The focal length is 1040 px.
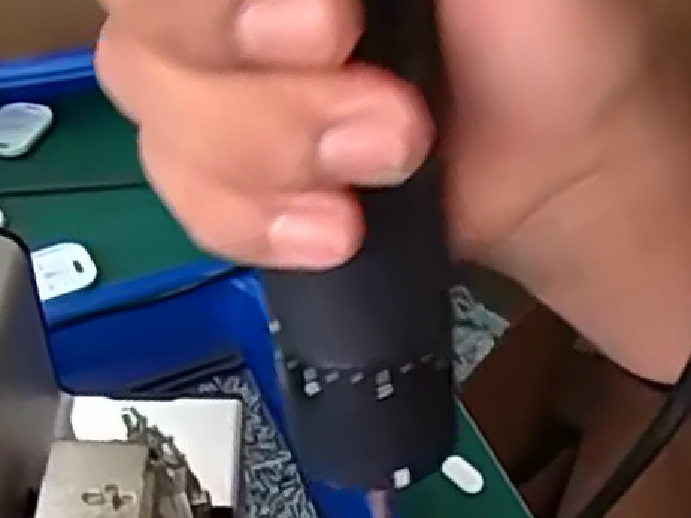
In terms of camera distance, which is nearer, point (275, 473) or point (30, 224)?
point (275, 473)

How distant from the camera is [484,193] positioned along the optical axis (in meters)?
0.195

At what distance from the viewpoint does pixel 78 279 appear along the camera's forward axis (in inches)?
17.96

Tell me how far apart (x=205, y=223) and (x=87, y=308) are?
10.01 inches

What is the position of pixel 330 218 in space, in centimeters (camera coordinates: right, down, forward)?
(-0.2, -0.6, 16.1)

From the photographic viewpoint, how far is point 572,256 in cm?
22.2

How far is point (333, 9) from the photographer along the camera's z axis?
5.59 inches

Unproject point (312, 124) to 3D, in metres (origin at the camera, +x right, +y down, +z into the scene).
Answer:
(-0.005, -0.019, 0.149)

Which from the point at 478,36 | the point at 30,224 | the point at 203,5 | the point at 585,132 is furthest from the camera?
the point at 30,224

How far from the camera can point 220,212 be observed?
0.535 ft

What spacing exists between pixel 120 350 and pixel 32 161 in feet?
0.482

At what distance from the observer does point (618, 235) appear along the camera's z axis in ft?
0.710

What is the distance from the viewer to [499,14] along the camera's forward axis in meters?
0.159

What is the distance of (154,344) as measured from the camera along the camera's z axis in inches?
16.19

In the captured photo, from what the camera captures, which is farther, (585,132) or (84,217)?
(84,217)

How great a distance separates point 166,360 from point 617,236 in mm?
238

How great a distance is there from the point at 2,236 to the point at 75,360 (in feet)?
0.501

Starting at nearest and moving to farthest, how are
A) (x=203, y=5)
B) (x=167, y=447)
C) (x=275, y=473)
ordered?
(x=203, y=5), (x=167, y=447), (x=275, y=473)

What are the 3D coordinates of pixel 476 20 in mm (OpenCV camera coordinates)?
(20, -37, 160)

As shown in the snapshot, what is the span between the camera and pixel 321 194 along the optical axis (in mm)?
160

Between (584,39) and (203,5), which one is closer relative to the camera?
(203,5)

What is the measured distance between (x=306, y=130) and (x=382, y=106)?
0.038ft

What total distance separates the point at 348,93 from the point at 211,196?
29 millimetres
